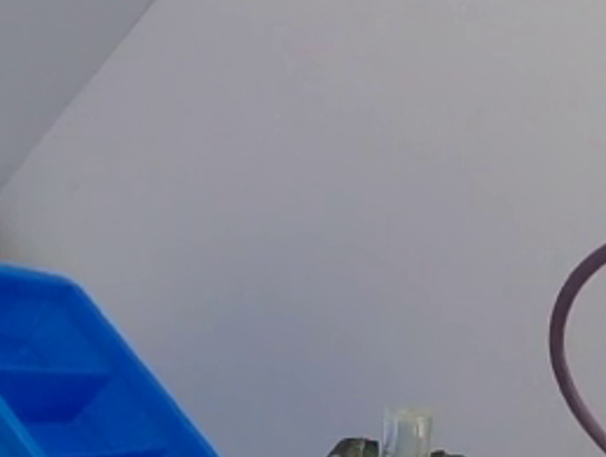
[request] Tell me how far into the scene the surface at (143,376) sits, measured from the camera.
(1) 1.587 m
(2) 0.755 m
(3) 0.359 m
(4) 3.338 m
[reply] (2) 0.755 m
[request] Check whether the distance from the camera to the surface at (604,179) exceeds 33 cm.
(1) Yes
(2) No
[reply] (1) Yes
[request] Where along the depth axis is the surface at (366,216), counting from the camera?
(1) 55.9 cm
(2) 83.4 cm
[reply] (2) 83.4 cm
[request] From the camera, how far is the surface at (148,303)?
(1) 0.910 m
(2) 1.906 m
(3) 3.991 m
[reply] (1) 0.910 m
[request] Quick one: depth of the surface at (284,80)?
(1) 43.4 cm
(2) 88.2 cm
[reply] (2) 88.2 cm
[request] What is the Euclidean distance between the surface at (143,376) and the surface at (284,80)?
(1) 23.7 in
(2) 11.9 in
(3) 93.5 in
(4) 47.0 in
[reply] (2) 11.9 in
